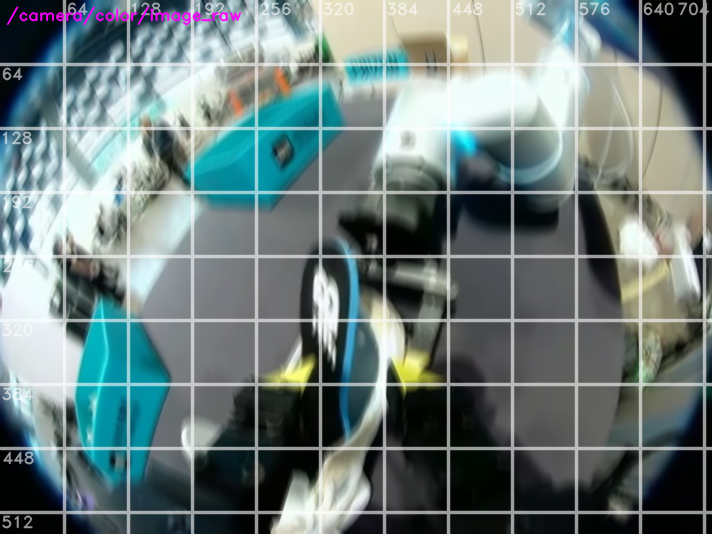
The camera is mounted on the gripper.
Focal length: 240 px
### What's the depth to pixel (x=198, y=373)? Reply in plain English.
The photo places pixel (x=198, y=373) at a depth of 0.296 m.

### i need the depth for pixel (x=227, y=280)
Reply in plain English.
From the lens, pixel (x=227, y=280) is about 0.383 m away.

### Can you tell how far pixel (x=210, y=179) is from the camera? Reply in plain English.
Measured from the camera, pixel (x=210, y=179) is 0.444 m away.

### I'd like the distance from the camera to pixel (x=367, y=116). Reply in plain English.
Relative to the camera, pixel (x=367, y=116) sits at a depth of 0.600 m.

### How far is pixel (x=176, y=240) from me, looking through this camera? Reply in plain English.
In this image, the depth of pixel (x=176, y=240) is roughly 2.373 m.

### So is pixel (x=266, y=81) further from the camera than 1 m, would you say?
yep

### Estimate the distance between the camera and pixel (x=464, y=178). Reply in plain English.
The photo places pixel (x=464, y=178) at a depth of 0.349 m.

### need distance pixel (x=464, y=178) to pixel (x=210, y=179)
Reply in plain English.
The estimated distance from pixel (x=210, y=179) to pixel (x=464, y=178) is 0.535 m.

